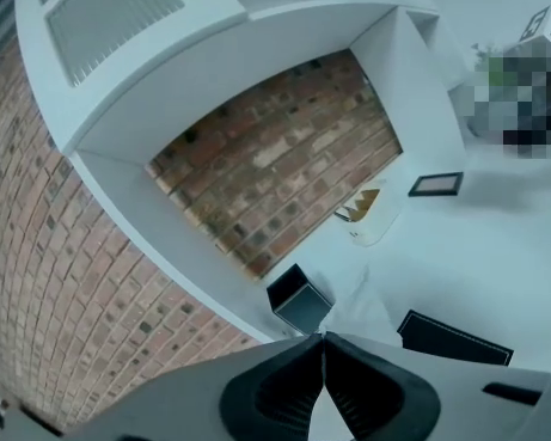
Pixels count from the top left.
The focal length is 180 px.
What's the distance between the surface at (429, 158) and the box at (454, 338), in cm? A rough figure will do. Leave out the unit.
59

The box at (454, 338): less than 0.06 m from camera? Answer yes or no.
no

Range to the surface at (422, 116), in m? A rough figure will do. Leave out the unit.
0.40

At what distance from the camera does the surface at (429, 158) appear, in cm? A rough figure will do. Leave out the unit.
46

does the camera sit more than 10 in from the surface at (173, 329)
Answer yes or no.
yes

